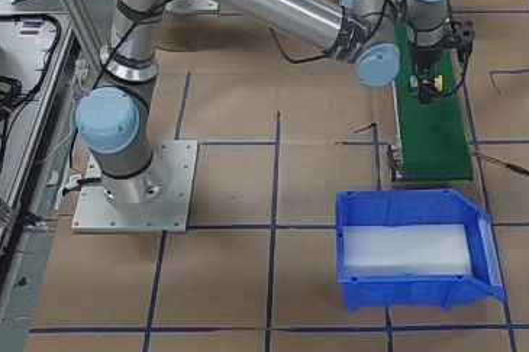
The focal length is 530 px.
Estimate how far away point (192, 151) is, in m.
1.276
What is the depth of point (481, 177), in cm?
124.0
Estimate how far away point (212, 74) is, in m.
1.414
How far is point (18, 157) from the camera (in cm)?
212.4
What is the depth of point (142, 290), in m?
1.107
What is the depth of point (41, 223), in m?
2.136
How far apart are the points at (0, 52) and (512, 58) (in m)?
2.241
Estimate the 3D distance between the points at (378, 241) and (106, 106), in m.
0.602
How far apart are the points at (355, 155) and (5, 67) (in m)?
1.954
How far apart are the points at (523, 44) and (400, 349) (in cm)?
95.5
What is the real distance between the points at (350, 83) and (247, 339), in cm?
73.7
